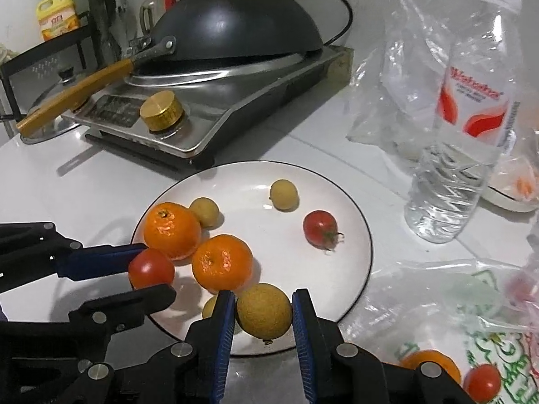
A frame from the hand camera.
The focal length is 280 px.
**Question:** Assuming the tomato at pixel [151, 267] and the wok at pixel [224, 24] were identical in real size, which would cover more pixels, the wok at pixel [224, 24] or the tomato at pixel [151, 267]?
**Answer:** the tomato

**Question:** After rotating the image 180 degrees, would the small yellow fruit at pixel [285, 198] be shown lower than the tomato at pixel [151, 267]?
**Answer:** yes

